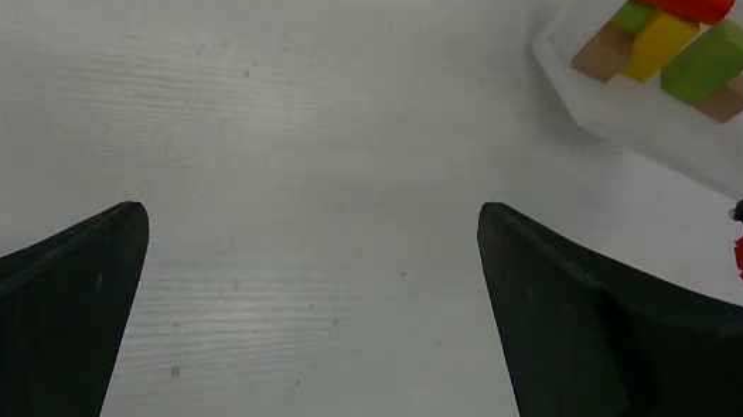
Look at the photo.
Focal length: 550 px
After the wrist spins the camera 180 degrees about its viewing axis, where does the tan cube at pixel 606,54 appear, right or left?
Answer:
left
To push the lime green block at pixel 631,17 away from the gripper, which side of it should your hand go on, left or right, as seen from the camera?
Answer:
left
